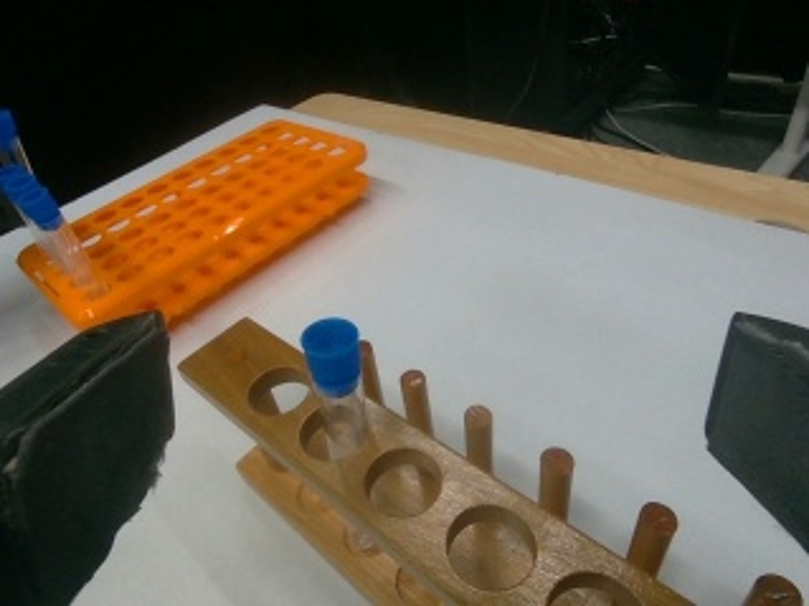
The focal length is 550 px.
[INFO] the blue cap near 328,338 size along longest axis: 2.2 cm
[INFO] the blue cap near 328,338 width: 1.4 cm
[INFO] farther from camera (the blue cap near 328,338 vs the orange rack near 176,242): the orange rack
